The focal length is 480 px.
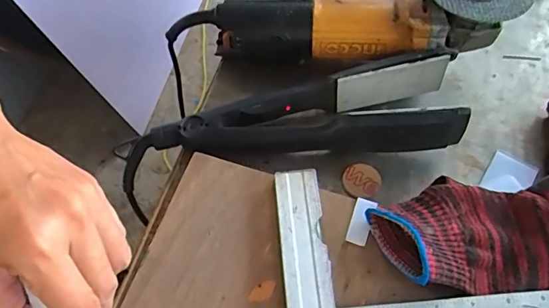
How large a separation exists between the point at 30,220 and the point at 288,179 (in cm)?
20.1

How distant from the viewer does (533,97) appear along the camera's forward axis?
48.1 cm

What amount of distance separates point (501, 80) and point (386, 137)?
6.69 inches

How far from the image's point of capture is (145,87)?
1.38 metres

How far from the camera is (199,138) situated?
0.43m

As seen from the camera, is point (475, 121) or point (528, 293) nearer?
point (528, 293)

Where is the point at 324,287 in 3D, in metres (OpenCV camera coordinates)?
(0.036, 0.095, 0.345)

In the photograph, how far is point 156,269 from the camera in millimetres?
367

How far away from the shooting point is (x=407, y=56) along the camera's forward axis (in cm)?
42.6

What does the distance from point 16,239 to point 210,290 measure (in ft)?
0.52

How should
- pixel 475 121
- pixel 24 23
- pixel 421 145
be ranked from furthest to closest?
pixel 24 23 > pixel 475 121 > pixel 421 145

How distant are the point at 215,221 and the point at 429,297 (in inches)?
6.70

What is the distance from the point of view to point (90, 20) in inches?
52.18

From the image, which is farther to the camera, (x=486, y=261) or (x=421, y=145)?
(x=421, y=145)

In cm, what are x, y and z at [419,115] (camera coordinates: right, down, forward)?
(11.8, -3.1, 39.3)

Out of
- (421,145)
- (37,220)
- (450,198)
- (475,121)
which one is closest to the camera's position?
(37,220)

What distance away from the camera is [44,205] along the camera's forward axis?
0.25 meters

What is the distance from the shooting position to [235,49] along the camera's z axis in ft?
1.56

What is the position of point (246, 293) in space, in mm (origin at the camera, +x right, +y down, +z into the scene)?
(-21, 104, 358)

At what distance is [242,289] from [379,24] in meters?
0.27

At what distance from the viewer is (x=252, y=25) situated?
459 millimetres

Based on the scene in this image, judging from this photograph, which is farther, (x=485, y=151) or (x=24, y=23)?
(x=24, y=23)

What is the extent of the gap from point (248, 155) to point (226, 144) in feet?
0.07
